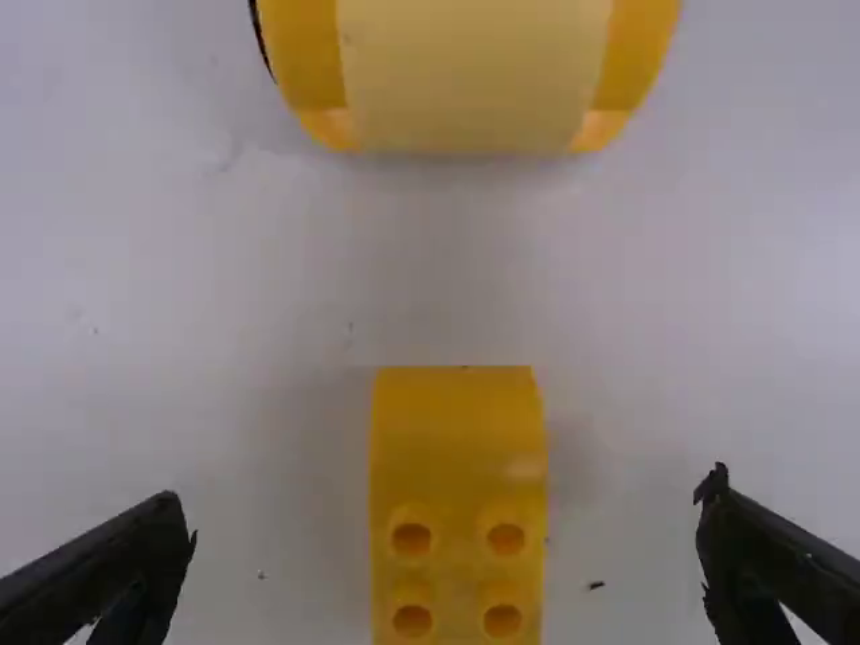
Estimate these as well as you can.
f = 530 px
Vertical misalignment, gripper frame, to the yellow block at column 457, row 464: how much and which way? I need it in inches. Use signs: + is up.
Answer:
0.7
